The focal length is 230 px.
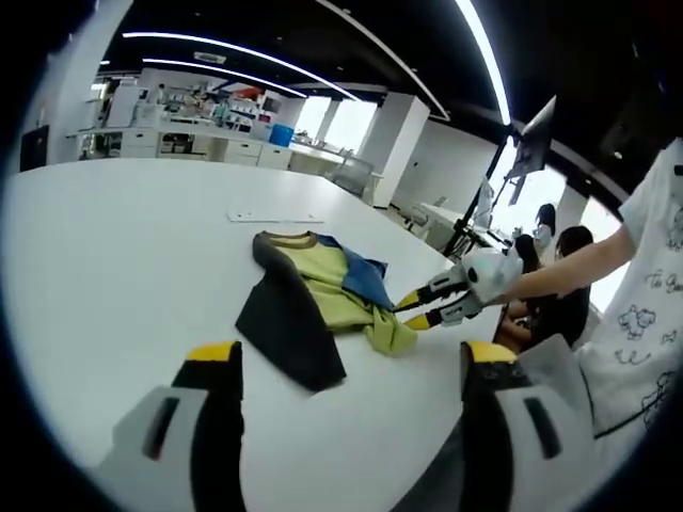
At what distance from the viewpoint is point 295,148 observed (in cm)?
276.9

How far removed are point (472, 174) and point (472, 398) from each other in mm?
5388

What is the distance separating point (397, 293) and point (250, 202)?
0.48m

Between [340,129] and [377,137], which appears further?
[340,129]

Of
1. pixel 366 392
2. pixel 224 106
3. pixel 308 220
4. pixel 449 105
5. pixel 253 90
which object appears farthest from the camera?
pixel 253 90

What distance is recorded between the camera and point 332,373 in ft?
0.79

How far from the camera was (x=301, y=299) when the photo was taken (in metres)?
0.30

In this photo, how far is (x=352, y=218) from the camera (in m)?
0.84

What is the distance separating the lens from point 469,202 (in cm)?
449.2

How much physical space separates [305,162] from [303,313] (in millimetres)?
3036

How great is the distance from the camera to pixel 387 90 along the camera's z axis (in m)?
4.19

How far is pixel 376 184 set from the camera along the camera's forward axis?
162.77 inches

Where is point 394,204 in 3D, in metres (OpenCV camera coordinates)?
(1.128, -1.167, 5.581)

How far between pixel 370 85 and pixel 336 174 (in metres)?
3.17

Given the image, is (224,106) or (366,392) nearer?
(366,392)

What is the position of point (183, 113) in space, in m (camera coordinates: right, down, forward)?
(-4.231, -3.462, 3.715)

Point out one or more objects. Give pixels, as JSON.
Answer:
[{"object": "white table", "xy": [117, 257]}]

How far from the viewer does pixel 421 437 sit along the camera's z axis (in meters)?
0.19
